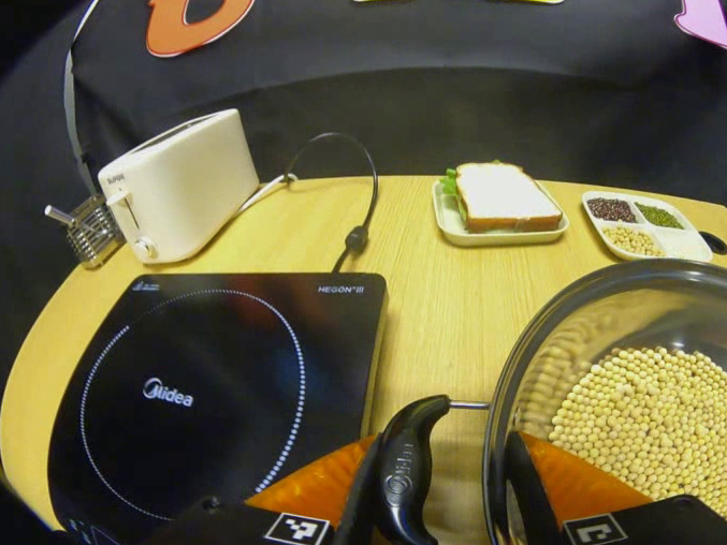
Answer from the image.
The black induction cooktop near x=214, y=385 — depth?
approximately 18.7 cm
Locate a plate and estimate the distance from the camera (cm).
x=499, y=239, 32.6 cm
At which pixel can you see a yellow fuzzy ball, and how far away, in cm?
no yellow fuzzy ball visible
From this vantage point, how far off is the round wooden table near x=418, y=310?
approximately 27.9 cm
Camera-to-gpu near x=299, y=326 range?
gpu not found
